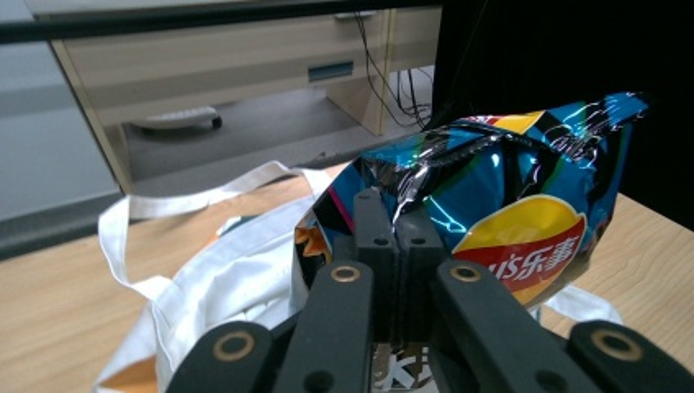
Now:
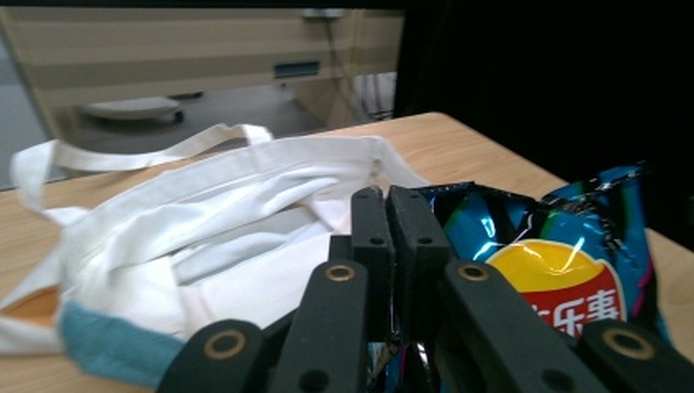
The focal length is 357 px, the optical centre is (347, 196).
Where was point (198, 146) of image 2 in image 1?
[254, 182]
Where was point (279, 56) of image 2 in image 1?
[312, 59]
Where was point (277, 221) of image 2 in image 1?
hidden
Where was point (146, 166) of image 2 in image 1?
[207, 205]
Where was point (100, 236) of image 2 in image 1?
[183, 303]
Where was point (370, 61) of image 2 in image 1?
[404, 56]
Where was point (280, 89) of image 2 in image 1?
[313, 88]
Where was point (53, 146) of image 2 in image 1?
[128, 204]
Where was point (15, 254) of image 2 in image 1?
[101, 308]
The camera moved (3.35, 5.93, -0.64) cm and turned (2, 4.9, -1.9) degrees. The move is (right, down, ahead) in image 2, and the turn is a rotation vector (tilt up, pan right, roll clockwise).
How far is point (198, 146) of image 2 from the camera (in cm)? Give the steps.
In image 1: (254, 182)
Lens distortion: small
Without the rotation = (254, 182) rotated by (-2, -4.9, 1.9) degrees = (221, 191)
Shift in y = 191 - 146 = 45 px
Pixels from centre = 191 - 196 = -5 px
Depth = (focal length · move down - pixels from centre · move ahead) / shift = (357 · 5.93 - (-5) · (-0.64)) / 45 = (2117.01 - 3.2) / 45 = 2113.81 / 45 = 47.0 cm
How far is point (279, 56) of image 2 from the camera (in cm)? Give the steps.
In image 1: (312, 59)
Lens distortion: small
Without the rotation = (312, 59) rotated by (-2, -4.9, 1.9) degrees = (286, 70)
Shift in y = 70 - 56 = 14 px
Pixels from centre = 70 - 196 = -126 px
Depth = (focal length · move down - pixels from centre · move ahead) / shift = (357 · 5.93 - (-126) · (-0.64)) / 14 = (2117.01 - 80.64) / 14 = 2036.37 / 14 = 145.5 cm
